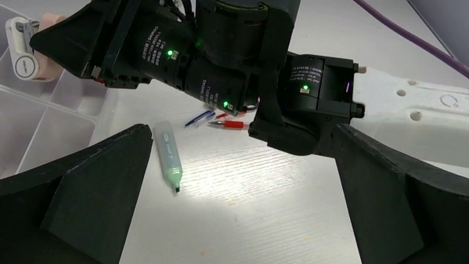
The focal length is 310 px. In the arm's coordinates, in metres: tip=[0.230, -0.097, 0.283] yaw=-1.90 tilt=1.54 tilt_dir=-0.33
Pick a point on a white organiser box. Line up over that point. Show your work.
White organiser box: pixel (52, 119)
Going straight down, the gripper lands at: (182, 246)
Gap right in the image ≈ -0.156 m
Gap up in the image ≈ 0.096 m
Image right, in the arm's axes = (cos(yaw), sin(yaw)) = (cos(-1.90), sin(-1.90)) = (-0.323, -0.946)
Image up, in the arm's axes = (-sin(yaw), cos(yaw)) = (0.946, -0.323)
Move = gap right * image right + gap up * image up = -0.156 * (-0.323, -0.946) + 0.096 * (0.946, -0.323) = (0.141, 0.117) m
Goal = tip + move = (0.230, -0.097) + (0.141, 0.117) = (0.371, 0.020) m
Length of the move = sqrt(0.141^2 + 0.117^2) = 0.183 m
Lined up already (within 0.02 m)? 0.183 >= 0.02, so no
